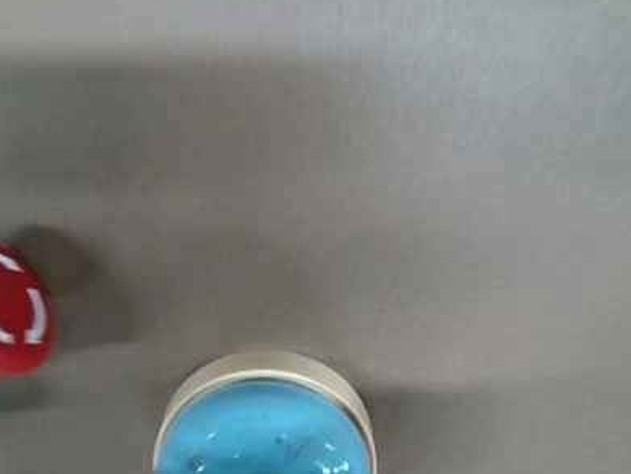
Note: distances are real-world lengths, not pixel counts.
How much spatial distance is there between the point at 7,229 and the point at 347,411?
4.06 inches

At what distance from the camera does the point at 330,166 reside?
162mm

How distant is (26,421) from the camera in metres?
0.177

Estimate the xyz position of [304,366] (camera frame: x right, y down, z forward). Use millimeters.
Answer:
(-3, 36, 170)

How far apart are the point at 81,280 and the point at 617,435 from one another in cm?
16.0

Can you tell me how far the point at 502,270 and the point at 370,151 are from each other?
0.157 ft

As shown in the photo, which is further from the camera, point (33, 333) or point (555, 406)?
point (555, 406)

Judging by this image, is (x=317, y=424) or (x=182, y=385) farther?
(x=182, y=385)

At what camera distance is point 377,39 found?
6.10 inches

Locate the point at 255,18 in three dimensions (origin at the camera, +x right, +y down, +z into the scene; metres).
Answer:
(-0.014, -0.051, 0.153)

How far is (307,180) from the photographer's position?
16.3cm

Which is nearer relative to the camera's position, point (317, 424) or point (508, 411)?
point (317, 424)

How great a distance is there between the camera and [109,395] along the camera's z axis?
17.6 cm

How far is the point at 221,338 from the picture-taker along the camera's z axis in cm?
17.2

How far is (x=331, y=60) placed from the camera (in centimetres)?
15.6

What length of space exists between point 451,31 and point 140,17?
0.074 m

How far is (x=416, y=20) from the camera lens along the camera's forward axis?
154mm

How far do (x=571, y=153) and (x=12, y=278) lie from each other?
146 millimetres

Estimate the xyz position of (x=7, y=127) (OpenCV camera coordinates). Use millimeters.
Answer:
(-77, -27, 157)

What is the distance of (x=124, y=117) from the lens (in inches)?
6.21

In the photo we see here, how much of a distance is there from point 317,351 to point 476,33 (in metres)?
0.091
